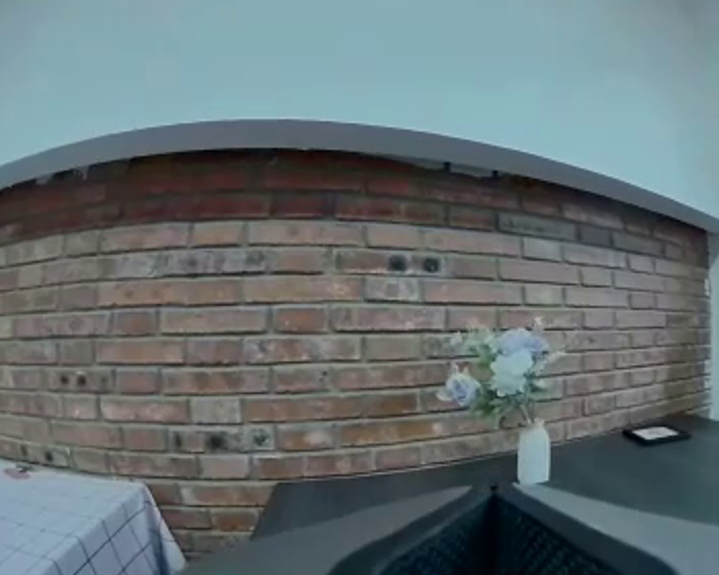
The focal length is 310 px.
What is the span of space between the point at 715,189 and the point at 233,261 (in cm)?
134.8

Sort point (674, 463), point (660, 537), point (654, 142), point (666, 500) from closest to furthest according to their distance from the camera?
point (660, 537), point (666, 500), point (674, 463), point (654, 142)

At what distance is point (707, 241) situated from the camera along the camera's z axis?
0.65 m

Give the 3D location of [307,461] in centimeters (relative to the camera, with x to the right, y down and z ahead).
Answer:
(-12.4, 34.1, 59.7)

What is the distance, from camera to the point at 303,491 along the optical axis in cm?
54.1

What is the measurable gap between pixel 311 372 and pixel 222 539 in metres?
0.43

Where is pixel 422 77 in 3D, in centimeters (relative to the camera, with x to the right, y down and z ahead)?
(9.3, -41.5, 55.8)

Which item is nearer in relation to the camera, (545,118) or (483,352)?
(483,352)

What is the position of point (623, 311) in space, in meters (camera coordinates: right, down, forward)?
(0.693, 0.047, 0.625)

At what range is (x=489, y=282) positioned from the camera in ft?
2.10

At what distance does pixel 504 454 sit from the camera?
584mm

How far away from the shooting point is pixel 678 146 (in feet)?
1.80

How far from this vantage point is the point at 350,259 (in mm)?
651

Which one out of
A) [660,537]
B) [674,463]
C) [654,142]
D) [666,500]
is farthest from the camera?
[654,142]

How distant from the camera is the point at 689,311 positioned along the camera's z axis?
2.033ft

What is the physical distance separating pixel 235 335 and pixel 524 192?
0.71 m

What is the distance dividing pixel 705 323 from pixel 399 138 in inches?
45.12

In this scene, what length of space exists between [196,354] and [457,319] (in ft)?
1.76

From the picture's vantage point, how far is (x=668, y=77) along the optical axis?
0.58 metres

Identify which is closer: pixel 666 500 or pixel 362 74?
pixel 666 500

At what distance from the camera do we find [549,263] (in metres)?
0.65

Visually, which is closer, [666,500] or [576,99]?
[666,500]

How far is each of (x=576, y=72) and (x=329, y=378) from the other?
0.91m
